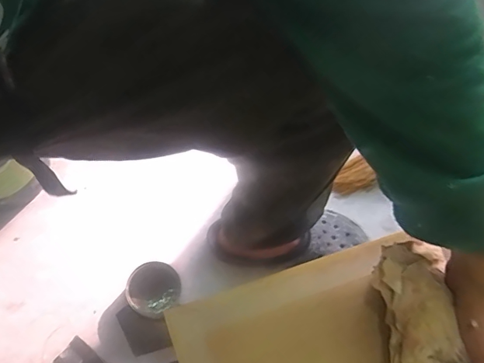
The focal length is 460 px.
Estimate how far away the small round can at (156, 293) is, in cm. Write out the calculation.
Opposite edges: (153, 261), (153, 319)
Real span: about 9.1 cm
Span in pixels = 319 - 261 = 58 px
Distance = focal length * real span / span in pixels = 460 * 9.1 / 58 = 72.2 cm
